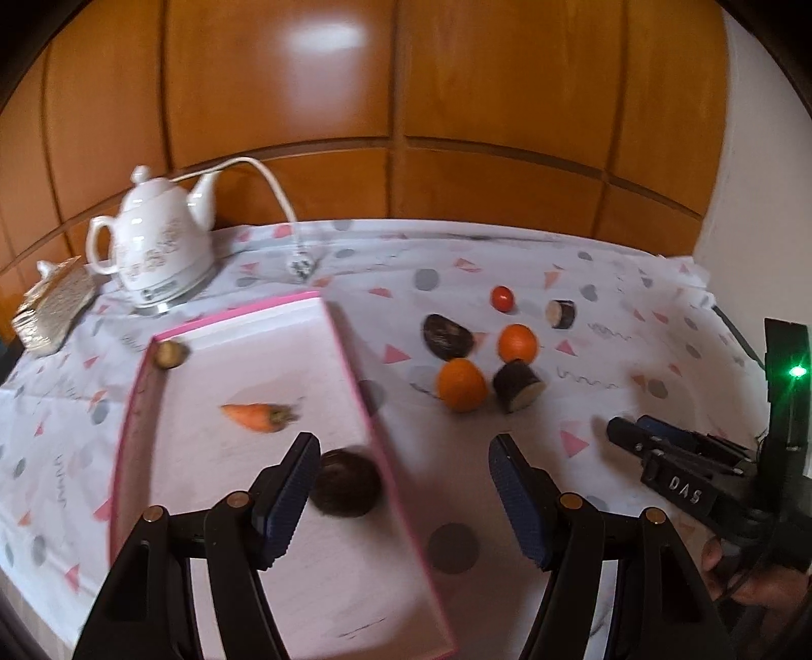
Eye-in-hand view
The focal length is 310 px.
With the gripper at the image centre, which of its sides is less likely to bump the white kettle, right or left? Answer: right
Two claims: the white kettle is to the left of the large orange at pixel (461, 384), or the white kettle is to the right of the large orange at pixel (461, 384), from the camera's view. Which direction appears in the true claim: left or right? Answer: left
Is it true that the dark round fruit at pixel (348, 487) is closer to the camera than the white kettle? Answer: yes
